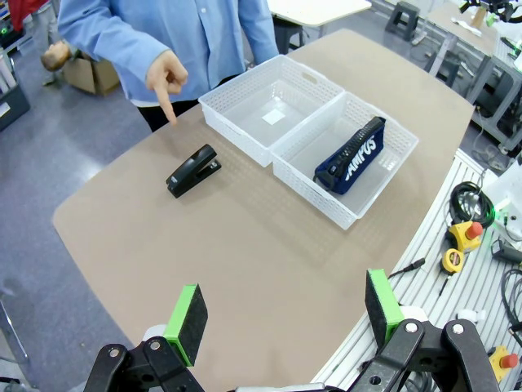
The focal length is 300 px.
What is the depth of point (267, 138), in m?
0.672
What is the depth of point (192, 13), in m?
0.567
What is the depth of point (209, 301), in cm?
47.9
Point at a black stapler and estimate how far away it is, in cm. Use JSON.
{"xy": [201, 163], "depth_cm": 56.5}
